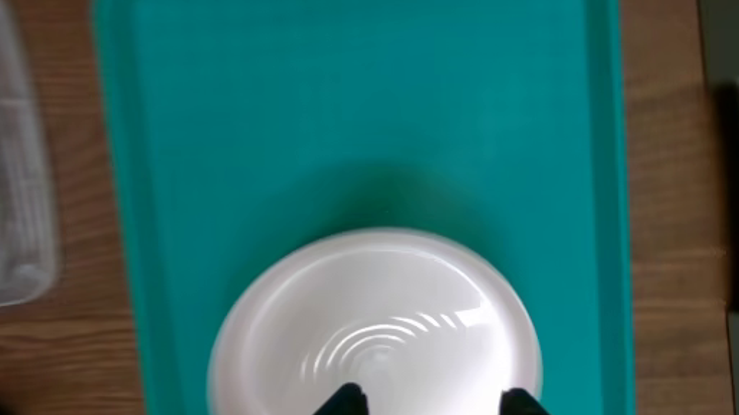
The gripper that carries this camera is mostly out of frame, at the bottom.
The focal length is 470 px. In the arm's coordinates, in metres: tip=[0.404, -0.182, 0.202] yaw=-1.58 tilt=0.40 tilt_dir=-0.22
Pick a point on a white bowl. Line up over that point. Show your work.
White bowl: pixel (384, 312)
Spot straight below the gripper: (405, 276)
Error right in the picture ≈ -0.013 m
Error up in the picture ≈ -0.022 m
Picture right, in the arm's axes = (cos(yaw), sin(yaw)) = (cos(-1.58), sin(-1.58)) = (-0.009, -1.000)
Picture up, in the arm's axes = (-sin(yaw), cos(yaw)) = (1.000, -0.009)
Move = error right × picture right + error up × picture up = -0.013 × (-0.009, -1.000) + (-0.022) × (1.000, -0.009) = (-0.022, 0.013) m
Goal = tip + move = (0.404, -0.182) + (-0.022, 0.013) = (0.382, -0.169) m
Length of the move = √((-0.022)² + 0.013²) = 0.026 m
Lined up already (within 0.02 m)? 0.026 ≥ 0.02, so no
